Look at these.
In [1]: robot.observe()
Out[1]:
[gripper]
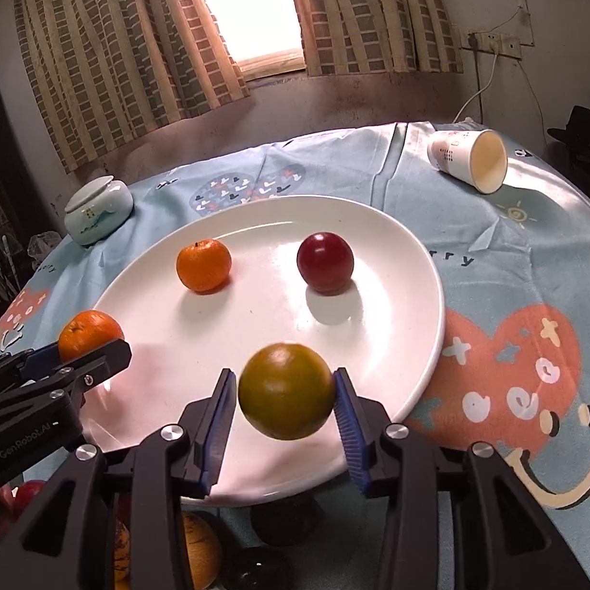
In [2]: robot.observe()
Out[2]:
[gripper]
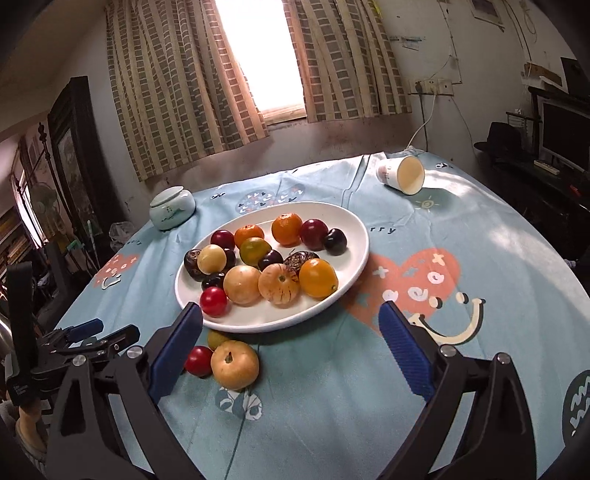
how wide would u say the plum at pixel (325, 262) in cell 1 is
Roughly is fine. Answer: 0.04 m
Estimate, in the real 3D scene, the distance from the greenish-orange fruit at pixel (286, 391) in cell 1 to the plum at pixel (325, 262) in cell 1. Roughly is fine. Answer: 0.11 m
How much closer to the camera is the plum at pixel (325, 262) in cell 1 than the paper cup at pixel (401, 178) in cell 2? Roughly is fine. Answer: 0.17 m
